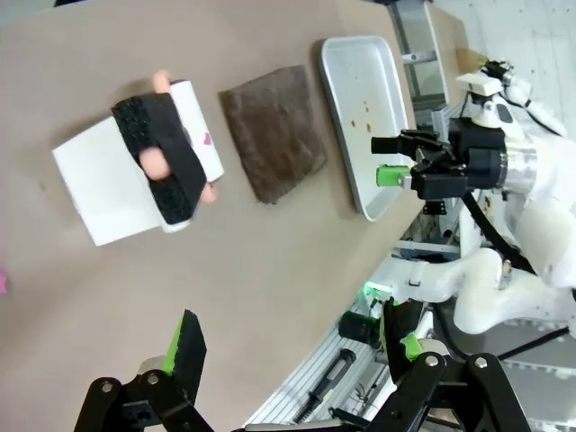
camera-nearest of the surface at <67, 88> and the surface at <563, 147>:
The surface at <67, 88>.
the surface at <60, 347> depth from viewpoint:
25 cm.
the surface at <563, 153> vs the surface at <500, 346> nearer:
The surface at <563, 153>.
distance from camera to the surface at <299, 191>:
51 cm.
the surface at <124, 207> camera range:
26 cm.
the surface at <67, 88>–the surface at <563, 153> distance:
57 cm.
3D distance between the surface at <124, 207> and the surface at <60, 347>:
16 cm.
